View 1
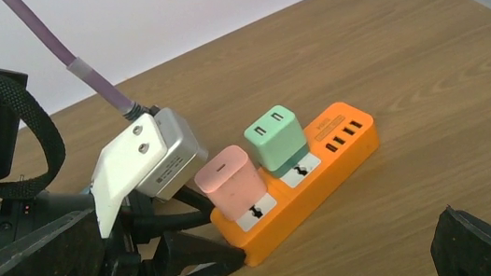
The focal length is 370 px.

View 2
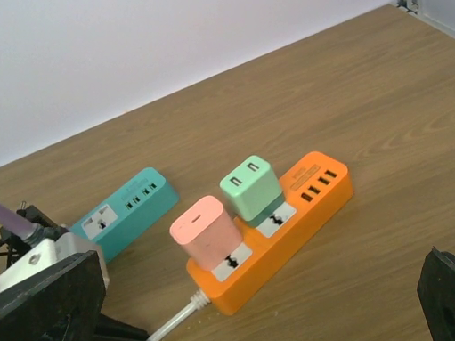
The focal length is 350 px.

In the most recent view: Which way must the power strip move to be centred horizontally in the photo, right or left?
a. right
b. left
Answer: a
